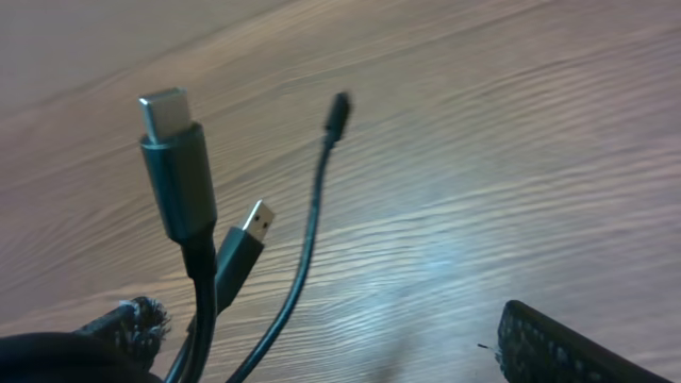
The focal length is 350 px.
How far from the camera would you say point 114,27 is? Answer: About 0.515 m.
What's the z-distance of point 438,232 from the camera? Answer: About 0.344 m.
For the log: distance between point 654,313 and point 438,232? Answer: About 0.178 m.
how far away is point 562,70 from the camera in this shot Answer: About 0.370 m.
how far away is point 654,313 from the camera in this shot Answer: About 0.275 m.
is point 511,88 behind point 28,252 depth-wise
True or false? Answer: False.
i need the depth for point 563,128 Answer: About 0.348 m.
